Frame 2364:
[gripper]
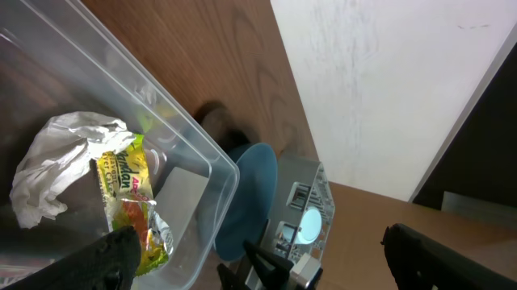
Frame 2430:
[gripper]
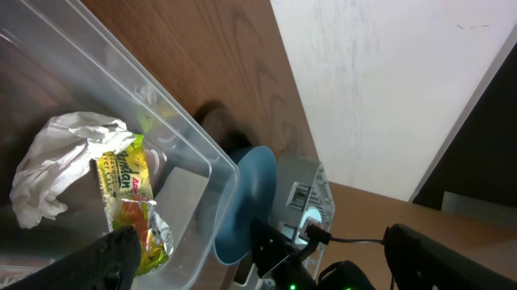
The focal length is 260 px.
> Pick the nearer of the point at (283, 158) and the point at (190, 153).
point at (190, 153)
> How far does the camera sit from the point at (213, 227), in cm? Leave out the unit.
27.0
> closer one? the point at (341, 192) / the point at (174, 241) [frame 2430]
point at (174, 241)
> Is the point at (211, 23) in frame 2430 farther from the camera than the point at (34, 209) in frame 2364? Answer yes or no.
yes
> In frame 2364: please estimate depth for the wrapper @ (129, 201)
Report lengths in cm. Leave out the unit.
20.6
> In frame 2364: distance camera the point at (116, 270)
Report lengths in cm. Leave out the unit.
8.1
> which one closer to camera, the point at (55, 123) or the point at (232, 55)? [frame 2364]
point at (55, 123)
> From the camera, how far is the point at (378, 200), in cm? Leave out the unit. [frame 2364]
114.1
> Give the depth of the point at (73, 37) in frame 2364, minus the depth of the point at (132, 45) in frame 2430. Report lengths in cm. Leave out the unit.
-10.4
